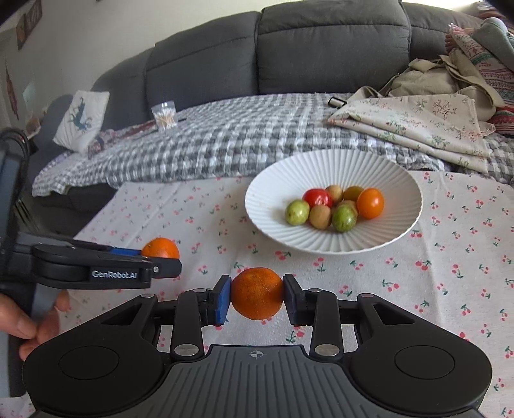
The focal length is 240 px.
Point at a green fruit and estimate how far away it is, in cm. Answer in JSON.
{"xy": [297, 212], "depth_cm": 25.5}
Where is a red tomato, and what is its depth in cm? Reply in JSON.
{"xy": [314, 196], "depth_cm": 27.8}
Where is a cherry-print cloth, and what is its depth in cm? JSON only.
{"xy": [450, 272], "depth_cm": 18.6}
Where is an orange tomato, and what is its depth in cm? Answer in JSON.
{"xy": [370, 201], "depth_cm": 24.7}
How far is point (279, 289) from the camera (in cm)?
12.6
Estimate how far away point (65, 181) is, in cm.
69.2
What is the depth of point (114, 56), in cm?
107.0
